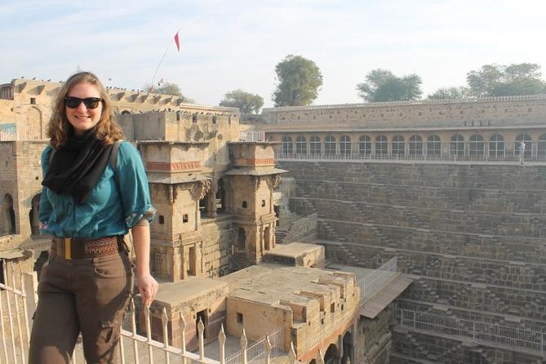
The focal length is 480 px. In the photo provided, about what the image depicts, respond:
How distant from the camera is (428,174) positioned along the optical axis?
23219mm

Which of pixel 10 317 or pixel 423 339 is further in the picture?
pixel 423 339

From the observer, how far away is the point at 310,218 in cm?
2294

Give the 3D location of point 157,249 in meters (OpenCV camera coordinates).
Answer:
(-3.60, 2.10, 15.06)

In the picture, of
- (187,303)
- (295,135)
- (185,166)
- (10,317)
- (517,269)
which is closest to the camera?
(10,317)

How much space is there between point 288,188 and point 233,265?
7.56 metres

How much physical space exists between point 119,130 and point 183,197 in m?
12.3

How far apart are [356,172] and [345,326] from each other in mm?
10931

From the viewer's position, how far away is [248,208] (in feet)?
59.8

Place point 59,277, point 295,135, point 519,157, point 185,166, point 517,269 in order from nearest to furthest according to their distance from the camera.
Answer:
point 59,277, point 185,166, point 517,269, point 519,157, point 295,135

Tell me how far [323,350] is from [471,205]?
10824mm

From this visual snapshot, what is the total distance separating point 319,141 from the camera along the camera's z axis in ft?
104

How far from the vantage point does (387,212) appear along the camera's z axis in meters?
22.0

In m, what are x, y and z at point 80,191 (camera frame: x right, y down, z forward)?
(-1.14, 0.06, 2.84)

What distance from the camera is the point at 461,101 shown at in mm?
28969

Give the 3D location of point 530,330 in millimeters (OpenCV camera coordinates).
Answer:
(8896, 5110, 16625)

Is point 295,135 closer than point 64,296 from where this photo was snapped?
No

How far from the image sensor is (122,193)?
2.97m

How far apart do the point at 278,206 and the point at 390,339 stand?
26.9 ft

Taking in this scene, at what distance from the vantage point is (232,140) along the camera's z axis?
62.3ft

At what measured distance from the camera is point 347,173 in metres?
24.9

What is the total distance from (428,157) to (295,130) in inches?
340

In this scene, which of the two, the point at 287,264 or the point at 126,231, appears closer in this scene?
the point at 126,231
